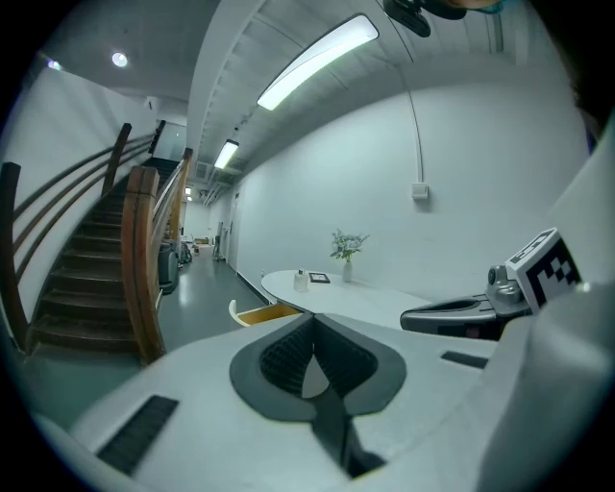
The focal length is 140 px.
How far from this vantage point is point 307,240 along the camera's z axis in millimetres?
1324

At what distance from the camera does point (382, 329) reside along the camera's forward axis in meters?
0.075

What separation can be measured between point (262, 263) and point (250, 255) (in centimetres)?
49.2

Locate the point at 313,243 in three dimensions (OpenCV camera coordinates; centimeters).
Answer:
(3.2, 0.0, 127.1)

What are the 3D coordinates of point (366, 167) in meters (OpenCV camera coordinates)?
(0.404, -0.545, 0.933)

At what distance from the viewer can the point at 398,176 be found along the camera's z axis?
77.4cm

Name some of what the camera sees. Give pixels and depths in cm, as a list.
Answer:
- drawer [264,312]: 68.8 cm

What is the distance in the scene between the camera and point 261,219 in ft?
6.742

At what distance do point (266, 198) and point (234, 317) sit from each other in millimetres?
1829

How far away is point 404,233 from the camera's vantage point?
2.467 ft

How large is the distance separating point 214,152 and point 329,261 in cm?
329.9

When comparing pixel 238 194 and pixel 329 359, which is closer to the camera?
pixel 329 359

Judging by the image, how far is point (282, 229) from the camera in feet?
5.356

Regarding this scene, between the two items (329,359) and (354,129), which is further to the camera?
(354,129)

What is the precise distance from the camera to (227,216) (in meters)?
3.728

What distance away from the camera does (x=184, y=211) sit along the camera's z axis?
12.100 ft

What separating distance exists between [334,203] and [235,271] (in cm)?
265.8

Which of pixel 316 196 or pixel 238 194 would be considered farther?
pixel 238 194
